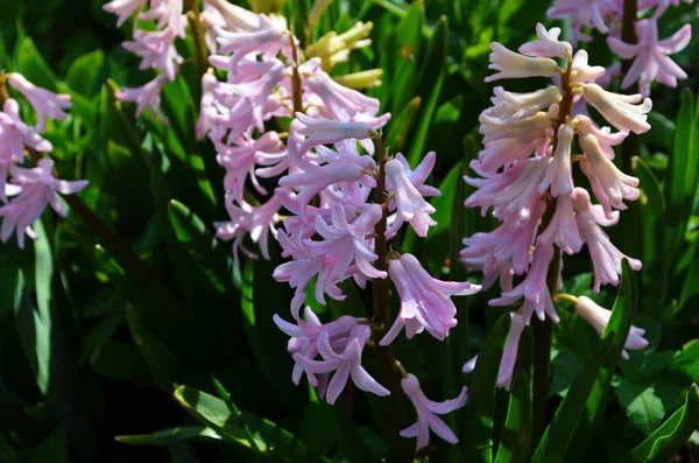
[INFO] the hyacinth flower cluster @ x=549, y=186_width: 5 centimeters
[INFO] deeper object, the pink hyacinth flower @ x=600, y=241 vs the green leaf @ x=682, y=175: the green leaf
[INFO] the hyacinth flower cluster @ x=549, y=186 len: 11 centimeters
[INFO] the individual bell-shaped floret @ x=423, y=300 depth estimate: 38 centimeters
[INFO] camera range to the hyacinth flower cluster @ x=549, y=186: 40 centimeters
[INFO] the pink hyacinth flower @ x=600, y=241 measured length: 3 centimeters
